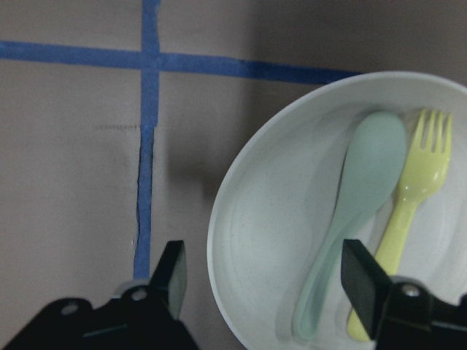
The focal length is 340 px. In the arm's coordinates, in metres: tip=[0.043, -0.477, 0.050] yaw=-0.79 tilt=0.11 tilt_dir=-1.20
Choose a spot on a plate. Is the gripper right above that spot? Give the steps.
Plate: at (273, 208)
Going straight down, the gripper lands at: (249, 210)
Offset right in the image ≈ 0.016 m
Offset up in the image ≈ 0.001 m
Image right, in the arm's axes = (cos(yaw), sin(yaw)) = (cos(-0.79), sin(-0.79)) = (0.704, -0.710)
Image up, in the arm's axes = (-sin(yaw), cos(yaw)) = (0.710, 0.704)
Move = offset right × image right + offset up × image up = 0.016 × (0.704, -0.710) + 0.001 × (0.710, 0.704) = (0.012, -0.011) m
Target = tip + move = (0.043, -0.477) + (0.012, -0.011) = (0.055, -0.488) m
Length of the move = √(0.012² + (-0.011)²) = 0.016 m
Lined up (within 0.02 m)? 0.016 < 0.02, so yes
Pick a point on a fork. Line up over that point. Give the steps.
Fork: at (427, 162)
Going straight down, the gripper lands at: (249, 210)
Offset right in the image ≈ 0.104 m
Offset up in the image ≈ 0.032 m
Image right, in the arm's axes = (cos(yaw), sin(yaw)) = (cos(-0.79), sin(-0.79)) = (0.704, -0.710)
Image up, in the arm's axes = (-sin(yaw), cos(yaw)) = (0.710, 0.704)
Move = offset right × image right + offset up × image up = 0.104 × (0.704, -0.710) + 0.032 × (0.710, 0.704) = (0.096, -0.051) m
Target = tip + move = (0.043, -0.477) + (0.096, -0.051) = (0.139, -0.528) m
Length of the move = √(0.096² + (-0.051)²) = 0.109 m
Lined up already (within 0.02 m)? 0.109 ≥ 0.02, so no
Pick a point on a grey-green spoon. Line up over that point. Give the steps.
Grey-green spoon: at (375, 157)
Going straight down, the gripper lands at: (249, 210)
Offset right in the image ≈ 0.074 m
Offset up in the image ≈ 0.035 m
Image right, in the arm's axes = (cos(yaw), sin(yaw)) = (cos(-0.79), sin(-0.79)) = (0.704, -0.710)
Image up, in the arm's axes = (-sin(yaw), cos(yaw)) = (0.710, 0.704)
Move = offset right × image right + offset up × image up = 0.074 × (0.704, -0.710) + 0.035 × (0.710, 0.704) = (0.077, -0.028) m
Target = tip + move = (0.043, -0.477) + (0.077, -0.028) = (0.120, -0.505) m
Length of the move = √(0.077² + (-0.028)²) = 0.082 m
Lined up already (within 0.02 m)? 0.082 ≥ 0.02, so no
